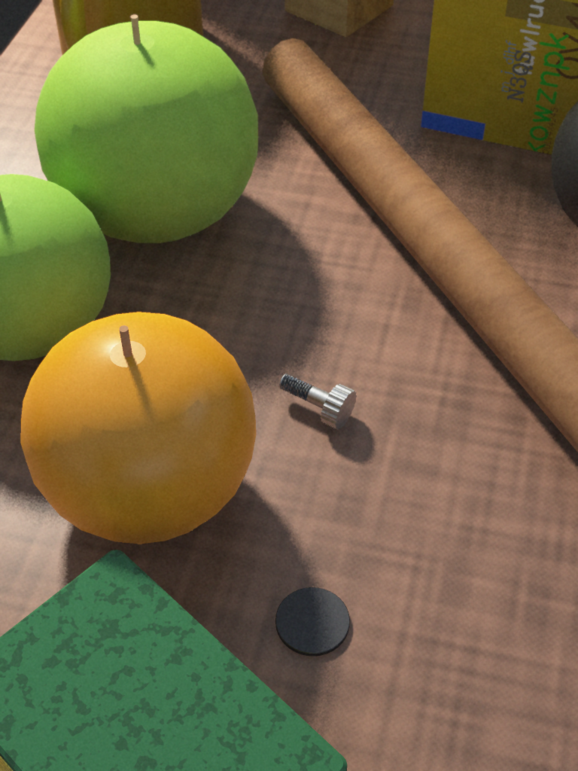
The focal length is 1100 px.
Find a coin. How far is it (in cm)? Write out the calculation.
Pixel: (312, 621)
Opposite edges: (275, 621), (349, 621)
Size in the image = 349 - 275 = 74 px
Real size ≈ 2.2 cm
Distance = focal length × real size / size in the image = 1100 × 2.2 / 74 = 32.7 cm
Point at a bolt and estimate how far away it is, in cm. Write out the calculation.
Pixel: (329, 403)
Opposite edges: (280, 380), (351, 412)
Size in the image = √((351 - 280)² + (412 - 380)²) = 78 px
Real size ≈ 2.7 cm
Distance = focal length × real size / size in the image = 1100 × 2.7 / 78 = 38.1 cm
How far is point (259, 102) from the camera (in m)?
0.500
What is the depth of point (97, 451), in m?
0.300
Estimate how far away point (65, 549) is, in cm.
34.3
